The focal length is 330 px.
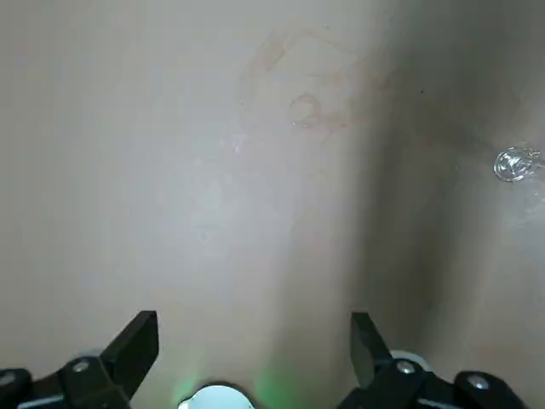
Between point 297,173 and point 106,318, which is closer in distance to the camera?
point 297,173

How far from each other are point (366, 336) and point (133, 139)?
1.922ft

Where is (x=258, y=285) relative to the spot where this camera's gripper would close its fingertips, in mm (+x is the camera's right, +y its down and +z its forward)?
(-22, 100, 495)

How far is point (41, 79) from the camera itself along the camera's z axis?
1.911ft

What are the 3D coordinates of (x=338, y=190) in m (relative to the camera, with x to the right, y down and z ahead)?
(0.116, -0.034, 0.594)

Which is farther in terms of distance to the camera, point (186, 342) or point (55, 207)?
point (186, 342)

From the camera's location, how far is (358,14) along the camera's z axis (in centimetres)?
52.2

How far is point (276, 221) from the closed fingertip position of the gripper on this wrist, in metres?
0.461

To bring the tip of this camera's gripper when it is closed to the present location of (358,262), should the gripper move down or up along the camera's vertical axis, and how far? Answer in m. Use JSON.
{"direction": "down", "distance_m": 0.049}

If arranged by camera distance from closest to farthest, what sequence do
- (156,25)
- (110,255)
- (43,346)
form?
(156,25)
(110,255)
(43,346)

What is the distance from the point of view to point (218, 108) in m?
0.573

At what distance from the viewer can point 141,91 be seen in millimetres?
575

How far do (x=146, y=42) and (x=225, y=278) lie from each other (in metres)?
0.447

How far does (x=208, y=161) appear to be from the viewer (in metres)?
0.598

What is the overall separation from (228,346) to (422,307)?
15.75 inches

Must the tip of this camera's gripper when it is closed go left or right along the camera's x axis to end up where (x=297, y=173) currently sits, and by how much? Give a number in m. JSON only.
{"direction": "right", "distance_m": 0.050}

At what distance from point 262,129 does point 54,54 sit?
0.385 metres

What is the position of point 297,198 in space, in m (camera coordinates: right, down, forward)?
(0.043, -0.020, 0.603)

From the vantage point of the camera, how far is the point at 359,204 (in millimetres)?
597

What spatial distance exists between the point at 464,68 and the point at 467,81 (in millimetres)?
21

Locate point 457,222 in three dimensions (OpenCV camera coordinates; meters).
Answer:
(0.332, 0.024, 0.593)

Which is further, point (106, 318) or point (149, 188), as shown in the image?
point (106, 318)

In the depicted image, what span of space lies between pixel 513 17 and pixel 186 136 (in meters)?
0.558

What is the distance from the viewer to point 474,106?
542 mm

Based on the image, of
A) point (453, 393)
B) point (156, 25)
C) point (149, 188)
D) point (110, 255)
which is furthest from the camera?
point (110, 255)

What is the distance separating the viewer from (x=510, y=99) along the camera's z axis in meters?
0.535

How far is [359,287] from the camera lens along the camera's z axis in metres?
0.637
